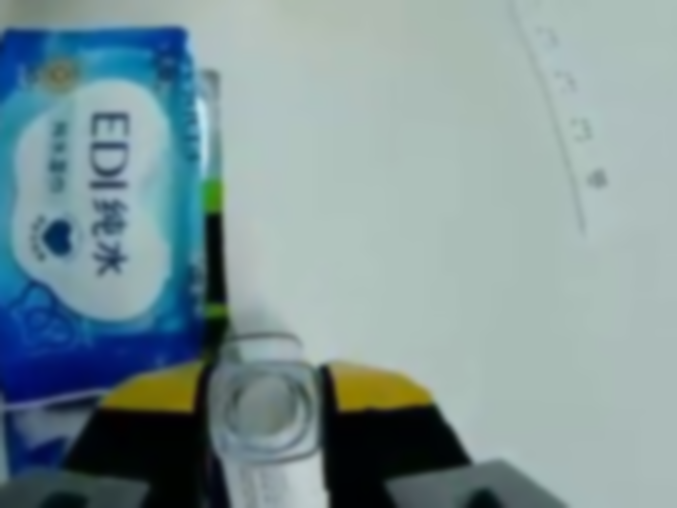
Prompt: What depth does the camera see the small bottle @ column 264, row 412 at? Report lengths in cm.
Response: 10.0 cm.

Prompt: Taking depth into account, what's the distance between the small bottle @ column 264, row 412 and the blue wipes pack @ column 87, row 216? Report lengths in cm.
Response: 12.6 cm.

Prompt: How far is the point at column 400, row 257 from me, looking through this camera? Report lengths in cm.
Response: 25.5 cm.

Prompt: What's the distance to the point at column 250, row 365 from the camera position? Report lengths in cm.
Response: 10.4 cm.

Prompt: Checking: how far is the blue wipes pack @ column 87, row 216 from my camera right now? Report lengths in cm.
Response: 17.0 cm.

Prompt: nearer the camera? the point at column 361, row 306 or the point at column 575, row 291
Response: The point at column 361, row 306.

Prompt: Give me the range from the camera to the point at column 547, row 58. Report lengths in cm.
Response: 31.7 cm.

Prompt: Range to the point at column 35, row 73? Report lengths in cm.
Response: 16.4 cm.

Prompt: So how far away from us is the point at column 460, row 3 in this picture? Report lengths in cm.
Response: 29.4 cm.

